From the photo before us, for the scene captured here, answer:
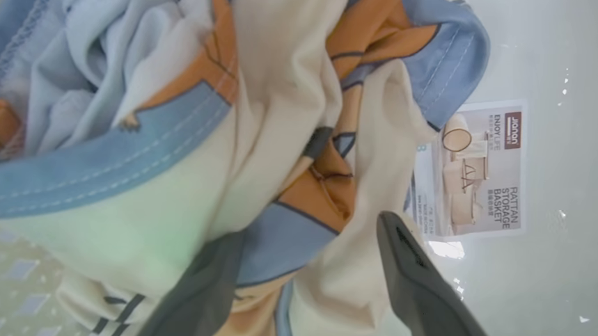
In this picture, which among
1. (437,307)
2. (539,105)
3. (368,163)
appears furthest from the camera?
(539,105)

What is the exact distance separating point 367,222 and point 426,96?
0.052 meters

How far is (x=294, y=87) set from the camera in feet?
0.289

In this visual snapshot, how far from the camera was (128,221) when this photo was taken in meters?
0.076

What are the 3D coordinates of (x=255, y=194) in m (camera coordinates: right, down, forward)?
(-0.011, 0.007, 0.084)

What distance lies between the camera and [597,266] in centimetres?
12.9

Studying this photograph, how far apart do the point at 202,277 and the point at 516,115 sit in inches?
4.88

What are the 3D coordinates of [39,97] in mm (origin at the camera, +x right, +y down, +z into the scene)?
(-65, -18, 87)

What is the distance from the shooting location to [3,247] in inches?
4.01

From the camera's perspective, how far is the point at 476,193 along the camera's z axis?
5.18 inches

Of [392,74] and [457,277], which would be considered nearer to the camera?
[392,74]

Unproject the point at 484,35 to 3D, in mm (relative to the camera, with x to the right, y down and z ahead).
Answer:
(59, -42, 104)

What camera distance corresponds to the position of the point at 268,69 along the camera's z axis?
8.9cm

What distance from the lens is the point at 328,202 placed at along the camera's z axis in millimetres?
93

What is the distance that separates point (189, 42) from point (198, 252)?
0.048 meters

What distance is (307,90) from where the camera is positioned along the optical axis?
88mm

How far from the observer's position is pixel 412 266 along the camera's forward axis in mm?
77

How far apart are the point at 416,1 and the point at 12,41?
0.119 metres

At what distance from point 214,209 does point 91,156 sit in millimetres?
27

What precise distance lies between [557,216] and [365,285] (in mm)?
88

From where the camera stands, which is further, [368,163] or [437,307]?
[368,163]

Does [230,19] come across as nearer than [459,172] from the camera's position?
Yes

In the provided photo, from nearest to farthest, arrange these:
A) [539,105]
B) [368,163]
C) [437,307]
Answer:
1. [437,307]
2. [368,163]
3. [539,105]
